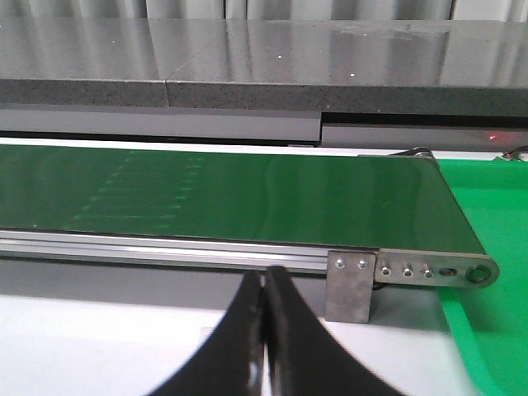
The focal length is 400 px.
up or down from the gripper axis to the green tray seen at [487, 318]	down
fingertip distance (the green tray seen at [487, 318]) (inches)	11
